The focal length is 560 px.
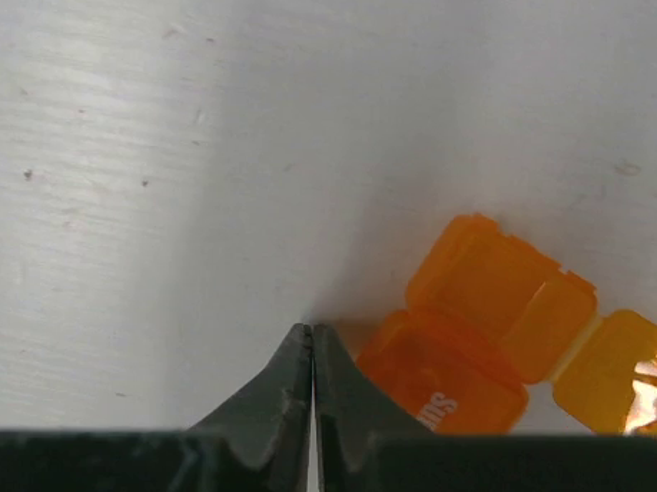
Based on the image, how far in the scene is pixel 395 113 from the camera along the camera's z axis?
0.456ft

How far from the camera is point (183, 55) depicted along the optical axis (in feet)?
0.438

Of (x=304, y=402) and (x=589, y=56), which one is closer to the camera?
(x=304, y=402)

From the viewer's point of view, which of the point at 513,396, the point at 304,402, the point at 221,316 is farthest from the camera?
the point at 221,316

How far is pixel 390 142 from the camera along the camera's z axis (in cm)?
14.0

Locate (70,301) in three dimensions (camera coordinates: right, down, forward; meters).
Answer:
(-0.069, 0.015, 0.147)

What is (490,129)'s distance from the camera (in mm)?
141

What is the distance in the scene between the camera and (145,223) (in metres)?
0.143

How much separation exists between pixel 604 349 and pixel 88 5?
14.4cm

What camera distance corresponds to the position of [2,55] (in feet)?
0.433

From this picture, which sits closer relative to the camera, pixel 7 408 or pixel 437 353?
pixel 437 353

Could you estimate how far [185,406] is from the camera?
0.510 ft

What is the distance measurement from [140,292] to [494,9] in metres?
0.113

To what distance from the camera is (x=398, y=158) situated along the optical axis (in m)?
0.141

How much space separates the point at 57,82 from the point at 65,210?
0.031 metres

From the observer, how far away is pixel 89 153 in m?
0.138

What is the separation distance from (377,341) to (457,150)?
0.170 ft

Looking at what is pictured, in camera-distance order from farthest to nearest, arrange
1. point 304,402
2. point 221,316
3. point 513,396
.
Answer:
point 221,316, point 513,396, point 304,402

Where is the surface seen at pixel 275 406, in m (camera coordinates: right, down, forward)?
(-0.009, 0.026, 0.088)

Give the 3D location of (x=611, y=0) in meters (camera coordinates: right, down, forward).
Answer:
(0.067, -0.058, 0.135)

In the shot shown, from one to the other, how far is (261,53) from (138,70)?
0.098ft

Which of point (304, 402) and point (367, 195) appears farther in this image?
point (367, 195)

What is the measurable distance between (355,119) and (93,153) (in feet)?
0.215
